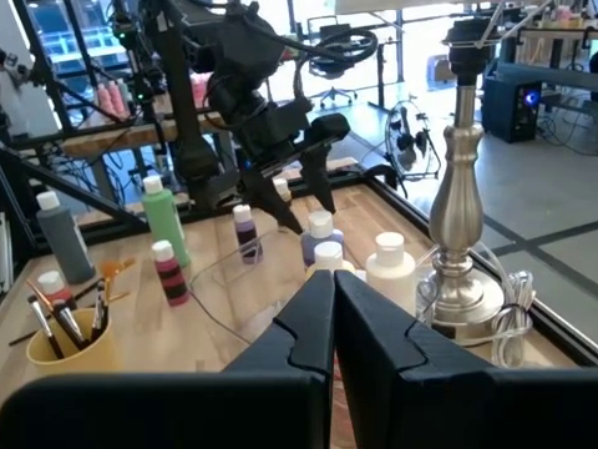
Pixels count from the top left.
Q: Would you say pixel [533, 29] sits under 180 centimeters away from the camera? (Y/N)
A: N
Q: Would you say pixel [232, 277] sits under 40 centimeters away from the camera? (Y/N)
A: N
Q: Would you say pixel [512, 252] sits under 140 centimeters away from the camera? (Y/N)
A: N
